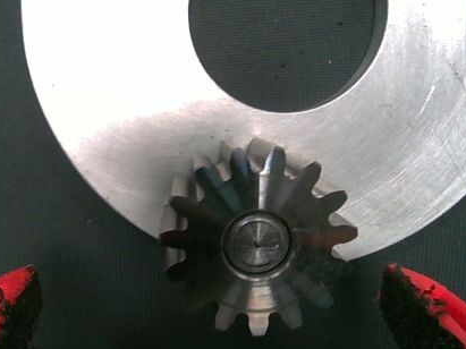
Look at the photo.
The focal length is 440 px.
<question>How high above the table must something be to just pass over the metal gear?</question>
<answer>36 mm</answer>
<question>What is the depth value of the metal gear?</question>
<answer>93 mm</answer>
